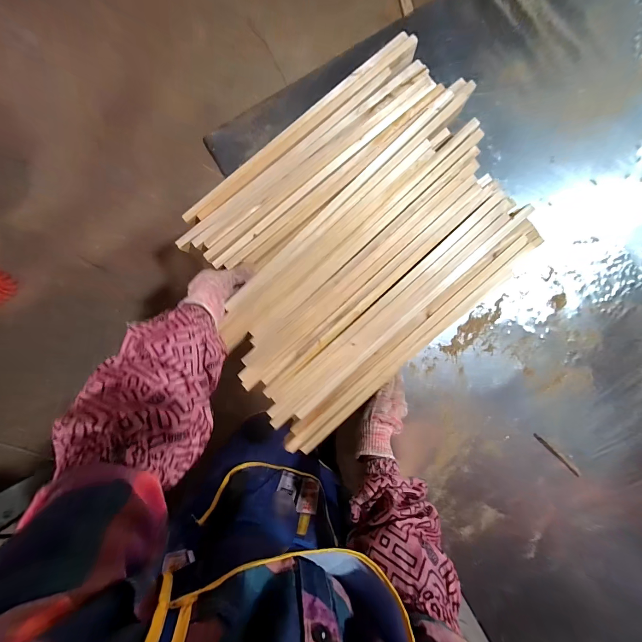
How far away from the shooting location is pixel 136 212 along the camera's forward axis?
4.176ft

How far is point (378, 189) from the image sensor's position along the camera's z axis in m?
0.473

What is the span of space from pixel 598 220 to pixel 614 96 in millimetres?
229

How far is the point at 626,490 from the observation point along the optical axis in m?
0.707

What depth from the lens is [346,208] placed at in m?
0.474

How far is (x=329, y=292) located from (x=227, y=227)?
222 millimetres

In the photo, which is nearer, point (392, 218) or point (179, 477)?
point (179, 477)

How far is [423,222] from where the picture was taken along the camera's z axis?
1.544 feet

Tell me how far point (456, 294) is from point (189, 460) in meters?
0.431

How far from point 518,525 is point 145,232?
1.584 m

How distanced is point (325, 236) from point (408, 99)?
0.951ft

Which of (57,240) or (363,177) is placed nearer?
(363,177)

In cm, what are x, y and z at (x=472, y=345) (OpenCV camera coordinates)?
(27.8, 4.4, 53.9)

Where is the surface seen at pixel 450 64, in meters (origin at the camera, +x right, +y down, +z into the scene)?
(0.240, -0.478, 0.546)

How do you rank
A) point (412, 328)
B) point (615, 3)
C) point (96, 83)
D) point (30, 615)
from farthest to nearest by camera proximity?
1. point (96, 83)
2. point (615, 3)
3. point (412, 328)
4. point (30, 615)

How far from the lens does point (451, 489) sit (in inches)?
21.09

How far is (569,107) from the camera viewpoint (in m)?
0.534

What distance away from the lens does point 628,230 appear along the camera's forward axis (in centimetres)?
51.6

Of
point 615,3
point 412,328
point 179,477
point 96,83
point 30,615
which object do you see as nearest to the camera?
point 30,615

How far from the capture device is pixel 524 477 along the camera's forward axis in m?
0.541

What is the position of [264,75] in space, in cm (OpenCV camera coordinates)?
(-24.0, -104.2, 124.8)

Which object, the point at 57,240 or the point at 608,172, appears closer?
the point at 608,172

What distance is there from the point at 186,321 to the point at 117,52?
1.427 meters
